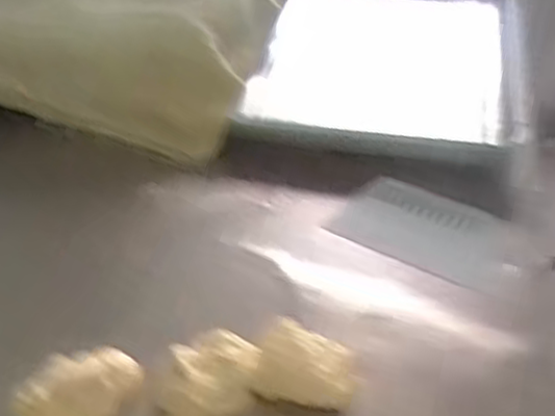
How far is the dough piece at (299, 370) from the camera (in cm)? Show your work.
Opposite edges: (258, 359), (357, 377)
Real size ≈ 8.4 cm
Size in pixels = √((357 - 258)² + (377 - 359)²) = 101 px
Focal length ≈ 770 px
Distance = focal length · real size / size in pixels = 770 · 8.4 / 101 = 64.0 cm
